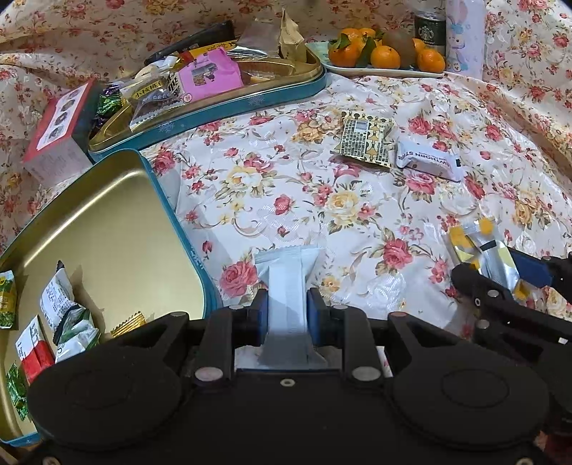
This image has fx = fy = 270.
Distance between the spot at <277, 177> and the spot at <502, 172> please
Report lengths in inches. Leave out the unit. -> 9.2
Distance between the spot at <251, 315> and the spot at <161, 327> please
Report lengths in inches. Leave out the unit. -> 1.4
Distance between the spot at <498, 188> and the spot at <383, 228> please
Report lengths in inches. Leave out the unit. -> 5.5
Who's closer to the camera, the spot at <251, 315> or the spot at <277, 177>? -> spot at <251, 315>
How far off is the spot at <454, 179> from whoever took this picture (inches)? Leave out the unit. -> 8.0
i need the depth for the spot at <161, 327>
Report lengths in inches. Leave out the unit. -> 3.1
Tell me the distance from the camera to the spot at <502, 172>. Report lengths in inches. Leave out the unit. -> 8.1
